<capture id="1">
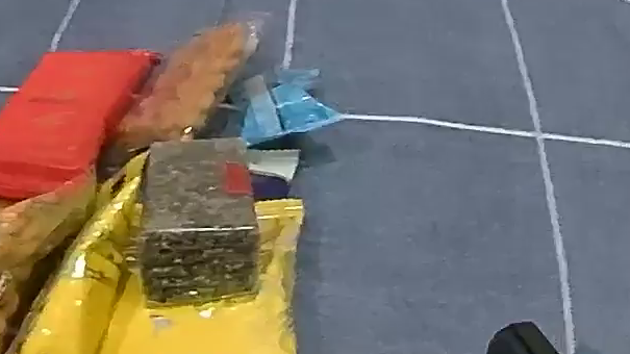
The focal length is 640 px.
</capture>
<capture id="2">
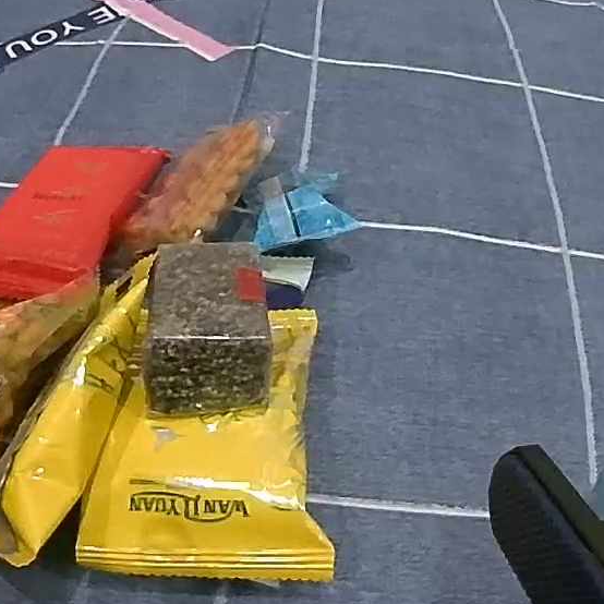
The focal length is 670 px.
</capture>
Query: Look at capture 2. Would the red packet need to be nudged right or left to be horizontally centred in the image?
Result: Right.
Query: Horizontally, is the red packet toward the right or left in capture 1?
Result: Left.
